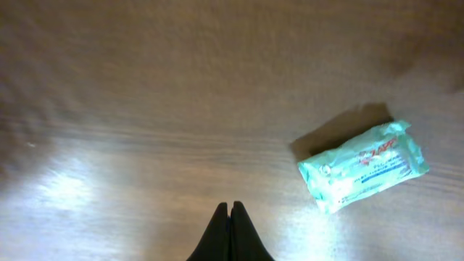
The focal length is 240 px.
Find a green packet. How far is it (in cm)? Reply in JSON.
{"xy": [378, 159], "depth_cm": 23.5}
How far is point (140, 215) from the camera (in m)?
0.312
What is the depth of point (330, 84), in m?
0.240
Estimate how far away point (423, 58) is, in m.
0.229
